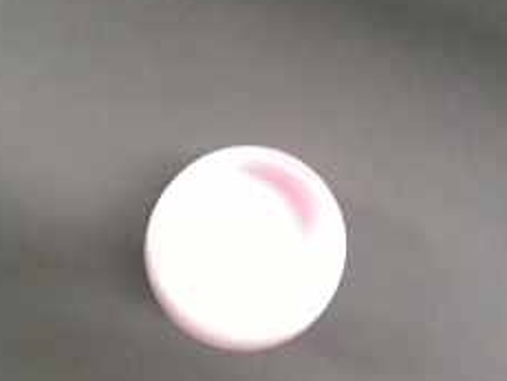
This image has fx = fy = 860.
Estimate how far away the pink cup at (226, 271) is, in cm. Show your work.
Physical size ≈ 9.1 cm
Endpoints: (180, 327), (311, 170)
Size in pixels = √((311 − 180)² + (327 − 170)²) = 204 px
Depth = focal length × physical size ÷ size in pixels = 860 × 9.1 ÷ 204 = 38.4 cm
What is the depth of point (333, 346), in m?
0.421
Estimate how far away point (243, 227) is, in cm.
40.5
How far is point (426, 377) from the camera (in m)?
0.421
